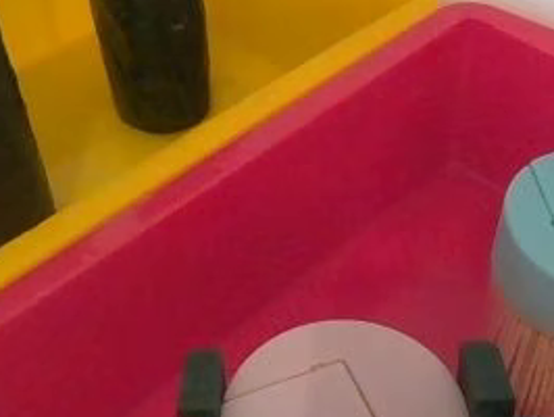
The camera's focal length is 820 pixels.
Question: Work out how far pixel (392, 224) is from the camera's viewpoint. I need it in inches. Reply in plain English.
Answer: The depth is 11.6 inches.

Question: Camera distance of pixel (282, 257) in inches? Reply in plain English.
Answer: The camera is 10.4 inches from pixel (282, 257).

Question: Work out how far pixel (490, 5) is from the camera's viewpoint. I need it in inches. Reply in plain English.
Answer: Close to 11.5 inches.

